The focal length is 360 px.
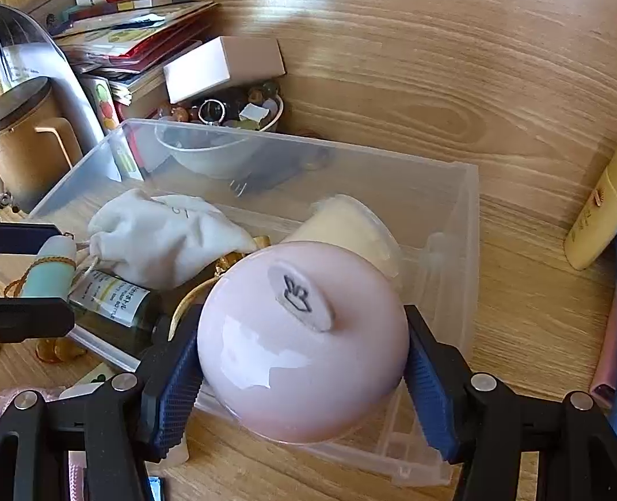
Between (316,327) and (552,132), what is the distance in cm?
24.2

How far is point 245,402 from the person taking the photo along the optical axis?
81 mm

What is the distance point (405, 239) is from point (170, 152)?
188 mm

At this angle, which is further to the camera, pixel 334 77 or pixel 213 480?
pixel 334 77

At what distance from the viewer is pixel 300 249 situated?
0.102 metres

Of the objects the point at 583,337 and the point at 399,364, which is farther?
the point at 583,337

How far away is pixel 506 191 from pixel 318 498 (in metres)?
0.262

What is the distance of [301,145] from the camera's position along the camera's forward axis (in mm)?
207

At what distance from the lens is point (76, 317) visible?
0.533ft

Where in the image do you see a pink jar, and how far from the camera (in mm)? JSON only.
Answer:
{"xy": [301, 341], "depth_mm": 82}

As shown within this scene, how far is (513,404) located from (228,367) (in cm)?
7.0

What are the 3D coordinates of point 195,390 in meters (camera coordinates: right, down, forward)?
(-0.032, 0.041, 0.094)

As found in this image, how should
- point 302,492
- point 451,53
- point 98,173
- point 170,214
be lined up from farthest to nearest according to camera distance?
point 98,173 > point 451,53 > point 170,214 > point 302,492

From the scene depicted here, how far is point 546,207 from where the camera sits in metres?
0.252

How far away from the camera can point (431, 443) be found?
0.074 metres

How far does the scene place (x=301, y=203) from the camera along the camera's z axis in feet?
0.824

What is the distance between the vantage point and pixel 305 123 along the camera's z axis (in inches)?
12.09

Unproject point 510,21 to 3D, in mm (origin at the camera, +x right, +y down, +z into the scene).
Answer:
(134, -146, 169)
